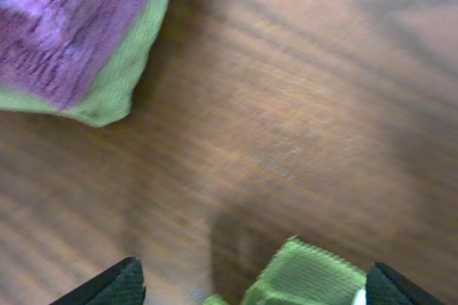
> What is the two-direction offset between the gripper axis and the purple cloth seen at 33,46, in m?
Left by 0.083 metres / up by 0.066 metres.
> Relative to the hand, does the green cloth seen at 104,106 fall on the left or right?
Left.
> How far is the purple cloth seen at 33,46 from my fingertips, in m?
0.119 metres.
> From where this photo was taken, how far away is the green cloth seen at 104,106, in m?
0.140 metres.
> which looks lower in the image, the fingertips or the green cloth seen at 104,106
The fingertips.
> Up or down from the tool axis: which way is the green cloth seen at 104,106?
Up.
